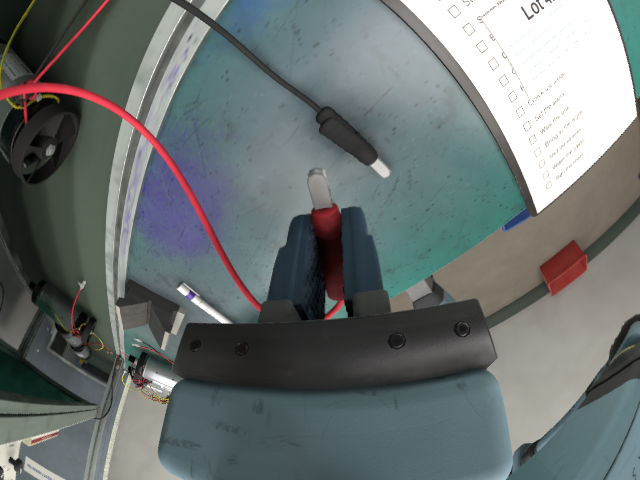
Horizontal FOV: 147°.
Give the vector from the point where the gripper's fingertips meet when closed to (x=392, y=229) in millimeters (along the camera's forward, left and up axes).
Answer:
(96, -61, 9)

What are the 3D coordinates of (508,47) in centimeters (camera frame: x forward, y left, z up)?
(10.1, -13.3, 13.5)

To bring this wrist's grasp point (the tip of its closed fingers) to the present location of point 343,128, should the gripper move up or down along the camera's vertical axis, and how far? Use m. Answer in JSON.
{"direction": "up", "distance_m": 0.069}

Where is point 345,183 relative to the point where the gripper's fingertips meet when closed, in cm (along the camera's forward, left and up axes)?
(6.6, -1.4, 4.5)

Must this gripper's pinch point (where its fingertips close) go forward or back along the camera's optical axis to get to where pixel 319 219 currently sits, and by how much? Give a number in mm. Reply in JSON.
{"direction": "back", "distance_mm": 21}

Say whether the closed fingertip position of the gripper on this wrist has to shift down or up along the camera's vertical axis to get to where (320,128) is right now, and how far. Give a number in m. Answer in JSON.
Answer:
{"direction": "up", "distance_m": 0.068}

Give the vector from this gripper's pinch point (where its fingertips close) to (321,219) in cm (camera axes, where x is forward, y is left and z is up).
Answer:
(-2.1, 0.6, 0.9)

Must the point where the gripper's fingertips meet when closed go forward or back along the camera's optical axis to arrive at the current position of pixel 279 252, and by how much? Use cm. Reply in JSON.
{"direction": "back", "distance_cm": 2.8}

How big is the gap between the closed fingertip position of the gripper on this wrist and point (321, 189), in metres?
0.034

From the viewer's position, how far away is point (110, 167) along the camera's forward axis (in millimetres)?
185

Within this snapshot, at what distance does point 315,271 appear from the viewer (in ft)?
0.365

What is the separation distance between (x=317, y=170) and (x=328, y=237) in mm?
31

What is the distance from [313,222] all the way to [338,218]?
12mm

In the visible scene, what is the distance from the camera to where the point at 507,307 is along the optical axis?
5.624 ft

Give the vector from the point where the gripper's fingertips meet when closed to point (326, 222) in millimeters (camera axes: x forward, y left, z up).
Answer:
(-20, 4, 7)

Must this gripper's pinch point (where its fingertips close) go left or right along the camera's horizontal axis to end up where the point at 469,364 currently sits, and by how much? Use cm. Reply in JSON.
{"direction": "right", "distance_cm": 2.9}

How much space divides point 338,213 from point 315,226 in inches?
0.48

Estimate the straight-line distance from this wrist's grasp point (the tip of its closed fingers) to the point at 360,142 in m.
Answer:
0.073

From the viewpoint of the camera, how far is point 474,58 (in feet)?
0.377

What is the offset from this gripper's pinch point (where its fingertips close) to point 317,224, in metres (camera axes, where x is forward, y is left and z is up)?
(-0.019, 0.008, 0.006)
